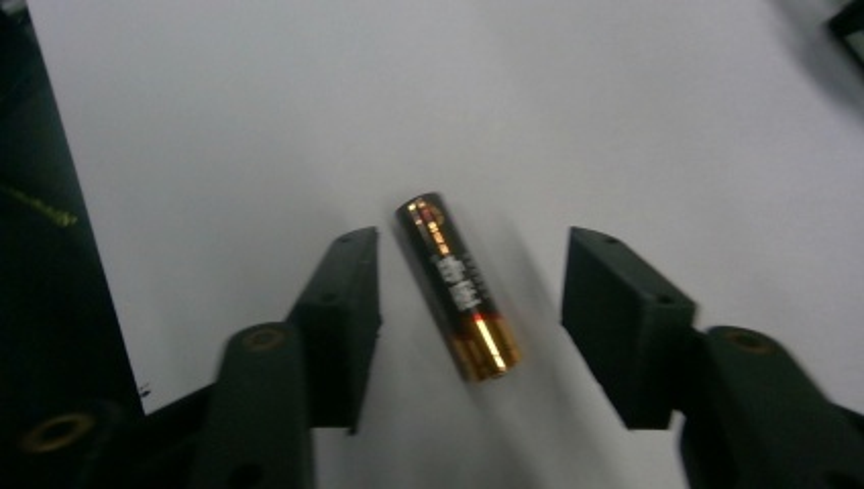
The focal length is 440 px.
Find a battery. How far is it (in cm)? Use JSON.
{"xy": [475, 329], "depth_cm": 10.9}
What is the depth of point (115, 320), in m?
0.128
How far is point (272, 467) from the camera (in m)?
0.046
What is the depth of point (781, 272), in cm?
12.2
